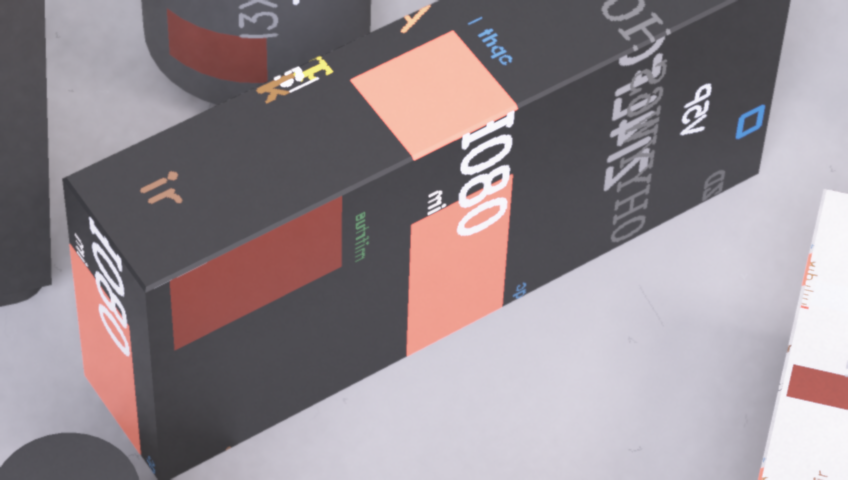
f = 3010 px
<question>What's the distance to the point at column 567, row 141 from the camera position?</question>
<answer>About 73.4 centimetres.</answer>
<question>how far away is the point at column 445, row 147 from the camera in this shot</question>
<answer>About 70.4 centimetres.</answer>
<question>Quick one: depth of the point at column 303, row 255?</question>
<answer>About 70.2 centimetres.</answer>
<question>How far back from the lens is the point at column 90, row 155?</question>
<answer>About 80.2 centimetres.</answer>
<question>Does the point at column 215, row 472 lie beyond 100 centimetres of the camera?</question>
<answer>No.</answer>
<question>How far does the camera sit from the point at column 588, row 123?</question>
<answer>About 73.4 centimetres.</answer>
